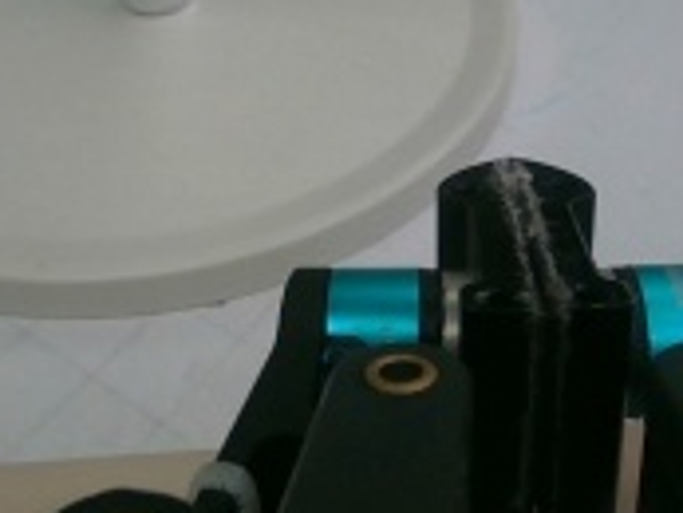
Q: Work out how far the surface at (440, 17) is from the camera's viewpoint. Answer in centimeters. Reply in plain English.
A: Looks like 24.1 cm.
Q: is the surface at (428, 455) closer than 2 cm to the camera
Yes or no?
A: No.
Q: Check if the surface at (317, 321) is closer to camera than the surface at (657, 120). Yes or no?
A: Yes.
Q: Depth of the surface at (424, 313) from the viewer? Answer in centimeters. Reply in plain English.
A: Depth: 8.1 cm.
